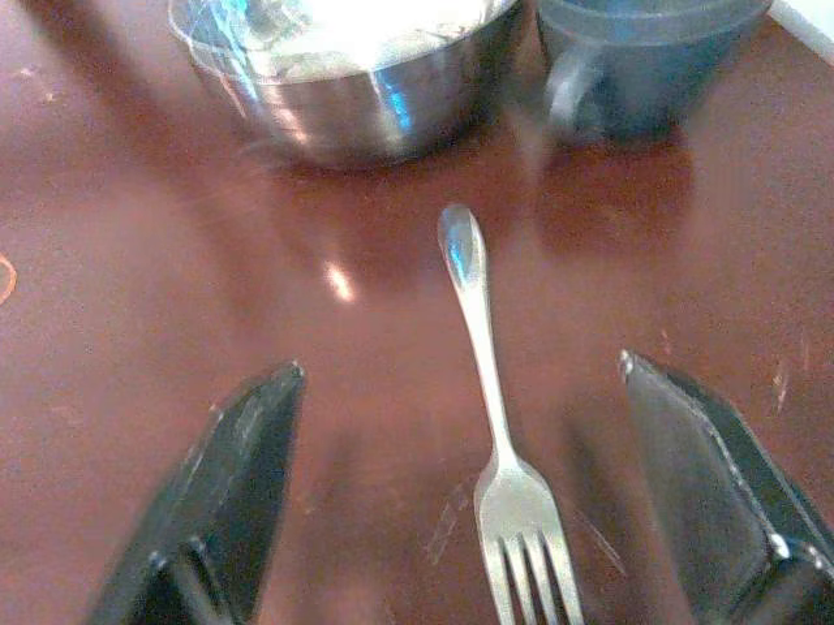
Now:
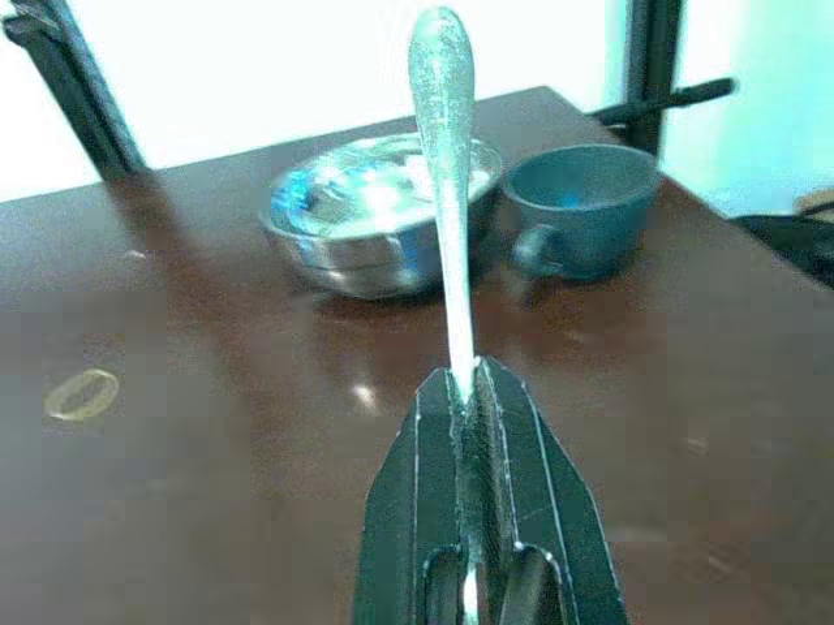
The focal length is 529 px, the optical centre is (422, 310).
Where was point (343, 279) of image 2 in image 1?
[304, 140]
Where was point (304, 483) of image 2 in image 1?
hidden
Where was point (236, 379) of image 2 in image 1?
[167, 273]
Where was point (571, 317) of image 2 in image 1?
[614, 201]
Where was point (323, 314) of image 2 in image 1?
[281, 185]
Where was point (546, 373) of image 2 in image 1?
[578, 281]
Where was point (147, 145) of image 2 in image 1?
out of view
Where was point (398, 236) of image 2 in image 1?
[380, 75]
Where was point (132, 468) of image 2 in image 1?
[31, 392]
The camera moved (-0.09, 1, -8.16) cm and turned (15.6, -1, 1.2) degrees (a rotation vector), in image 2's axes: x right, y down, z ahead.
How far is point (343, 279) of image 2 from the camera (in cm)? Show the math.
Match in image 1: (304, 140)
Lens distortion: small
Without the rotation = (304, 140) rotated by (-15.6, 1, -1.2) degrees = (317, 292)
Disparity in x = 317 − 343 = -26 px
Pixels from centre = 317 − 422 = -105 px
Depth = (focal length × move right − pixels from centre × move ahead) / disparity = (529 × (-0.09) − (-105) × (-8.16)) / (-26) = (-47.61 − 856.8) / (-26) = -904.41 / (-26) = 34.8 cm
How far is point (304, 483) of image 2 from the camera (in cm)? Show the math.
Match in image 1: hidden, so can't triangulate
Estimated depth ≈ 25.9 cm
